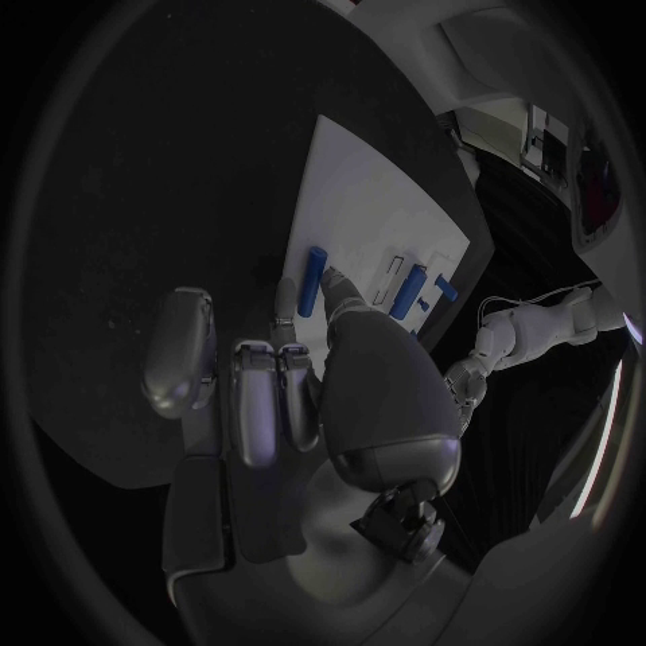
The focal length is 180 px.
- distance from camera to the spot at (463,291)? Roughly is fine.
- 48 cm.
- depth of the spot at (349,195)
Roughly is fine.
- 13 cm.
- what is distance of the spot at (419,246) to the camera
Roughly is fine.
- 21 cm.
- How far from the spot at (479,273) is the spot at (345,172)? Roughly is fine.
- 71 cm.
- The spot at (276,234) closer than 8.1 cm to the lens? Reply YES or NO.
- NO.
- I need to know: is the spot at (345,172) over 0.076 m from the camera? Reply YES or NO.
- YES.
